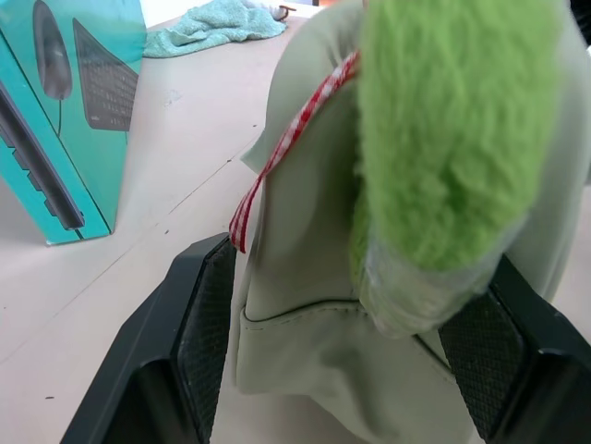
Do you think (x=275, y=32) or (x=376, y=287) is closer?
(x=376, y=287)

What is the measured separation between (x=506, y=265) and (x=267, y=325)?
63mm

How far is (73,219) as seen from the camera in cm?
24.3

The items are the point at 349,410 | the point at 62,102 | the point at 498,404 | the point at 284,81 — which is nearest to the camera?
the point at 498,404

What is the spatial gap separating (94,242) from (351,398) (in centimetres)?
22.1

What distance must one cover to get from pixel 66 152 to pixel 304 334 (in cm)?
18.7

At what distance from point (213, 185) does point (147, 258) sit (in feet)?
0.279

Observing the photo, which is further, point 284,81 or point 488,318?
point 284,81

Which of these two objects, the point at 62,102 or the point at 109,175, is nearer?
the point at 62,102

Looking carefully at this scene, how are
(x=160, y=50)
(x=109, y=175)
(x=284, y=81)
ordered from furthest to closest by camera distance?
(x=160, y=50)
(x=109, y=175)
(x=284, y=81)

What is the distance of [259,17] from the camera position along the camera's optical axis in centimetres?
58.6

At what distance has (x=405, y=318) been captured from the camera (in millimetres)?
72

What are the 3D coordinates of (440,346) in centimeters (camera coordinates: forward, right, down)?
(9.4, 3.8, 3.3)

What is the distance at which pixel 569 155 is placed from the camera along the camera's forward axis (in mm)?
73

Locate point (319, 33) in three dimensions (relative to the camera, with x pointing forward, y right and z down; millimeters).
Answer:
(88, 6, -46)

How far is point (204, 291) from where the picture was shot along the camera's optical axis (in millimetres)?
71

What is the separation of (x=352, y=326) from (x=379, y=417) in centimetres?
3.7

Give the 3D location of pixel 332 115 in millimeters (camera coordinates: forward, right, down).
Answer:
(72, 7, -21)

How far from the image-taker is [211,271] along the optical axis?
0.077 meters

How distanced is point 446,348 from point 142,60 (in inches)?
22.33

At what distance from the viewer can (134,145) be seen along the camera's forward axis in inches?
14.04

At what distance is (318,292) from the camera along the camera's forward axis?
0.100 m

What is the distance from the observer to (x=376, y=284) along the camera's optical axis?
70mm
